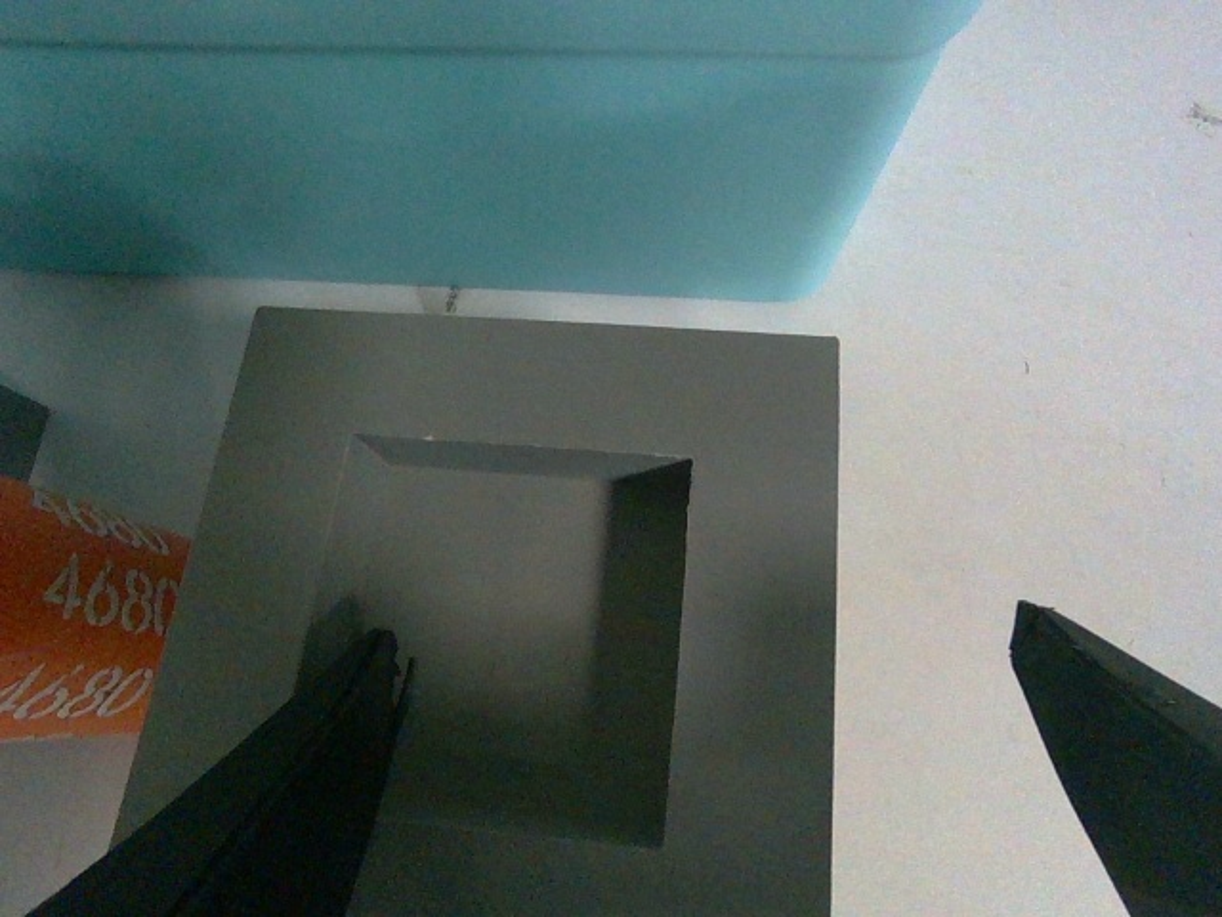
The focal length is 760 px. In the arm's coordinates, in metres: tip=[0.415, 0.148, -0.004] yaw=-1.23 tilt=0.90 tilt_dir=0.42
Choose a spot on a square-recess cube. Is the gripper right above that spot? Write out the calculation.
Square-recess cube: at (764, 575)
Going straight down, the gripper lands at: (671, 638)
Offset right in the image ≈ 0.012 m
Offset up in the image ≈ 0.007 m
Image right, in the arm's axes = (cos(yaw), sin(yaw)) = (cos(-1.23), sin(-1.23)) = (0.334, -0.942)
Image up, in the arm's axes = (-sin(yaw), cos(yaw)) = (0.942, 0.334)
Move = offset right × image right + offset up × image up = 0.012 × (0.334, -0.942) + 0.007 × (0.942, 0.334) = (0.011, -0.009) m
Goal = tip + move = (0.415, 0.148) + (0.011, -0.009) = (0.426, 0.139) m
Distance to move = √(0.011² + (-0.009)²) = 0.014 m
Lined up (within 0.02 m)? 0.014 < 0.02, so yes
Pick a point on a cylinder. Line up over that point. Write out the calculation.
Cylinder: at (86, 633)
Going straight down, the gripper lands at: (671, 638)
Offset right in the image ≈ -0.102 m
Offset up in the image ≈ 0.003 m
Image right, in the arm's axes = (cos(yaw), sin(yaw)) = (cos(-1.23), sin(-1.23)) = (0.334, -0.942)
Image up, in the arm's axes = (-sin(yaw), cos(yaw)) = (0.942, 0.334)
Move = offset right × image right + offset up × image up = -0.102 × (0.334, -0.942) + 0.003 × (0.942, 0.334) = (-0.031, 0.097) m
Goal = tip + move = (0.415, 0.148) + (-0.031, 0.097) = (0.384, 0.245) m
Distance to move = √((-0.031)² + 0.097²) = 0.102 m
Already lined up (within 0.02 m)? 0.102 ≥ 0.02, so no
